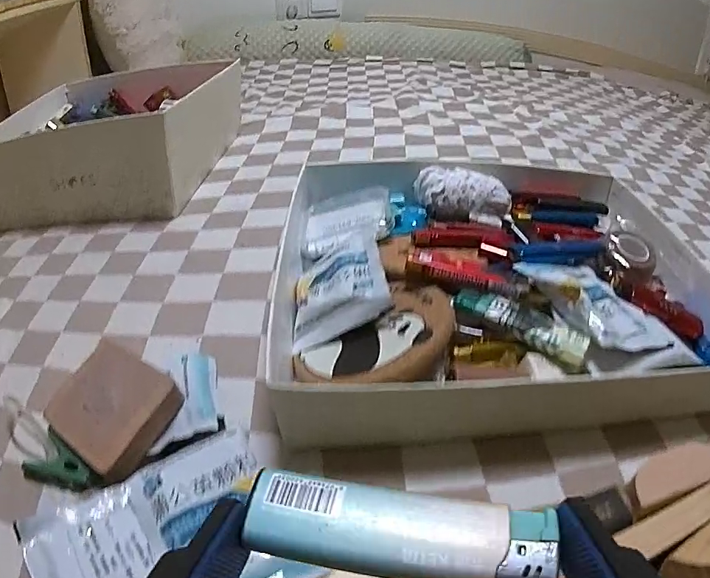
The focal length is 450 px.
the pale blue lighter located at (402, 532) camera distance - 4 inches
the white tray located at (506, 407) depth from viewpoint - 8 inches
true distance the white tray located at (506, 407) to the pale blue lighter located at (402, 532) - 5 inches
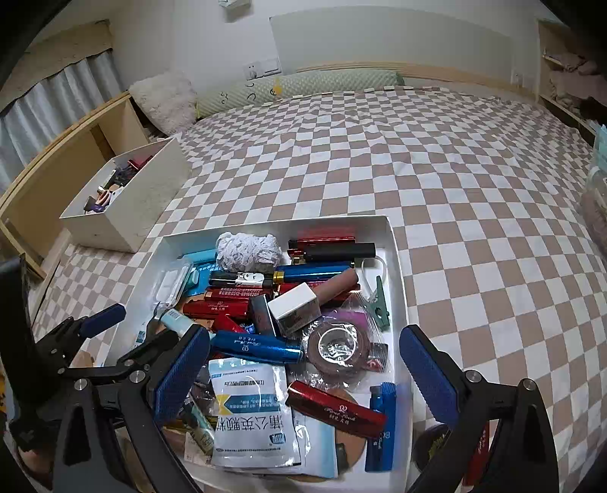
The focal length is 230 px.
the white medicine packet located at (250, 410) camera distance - 6 inches
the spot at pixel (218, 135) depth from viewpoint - 25 inches
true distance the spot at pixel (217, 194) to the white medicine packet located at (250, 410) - 15 inches
